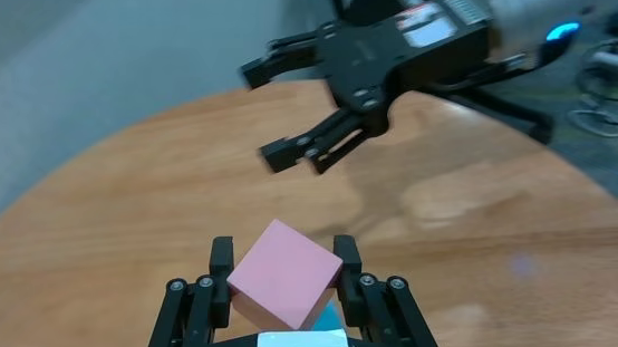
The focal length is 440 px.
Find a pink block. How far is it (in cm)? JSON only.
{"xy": [279, 283], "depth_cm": 15.2}
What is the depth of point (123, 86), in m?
0.652
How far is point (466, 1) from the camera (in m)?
0.256
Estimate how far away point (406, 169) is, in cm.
36.1
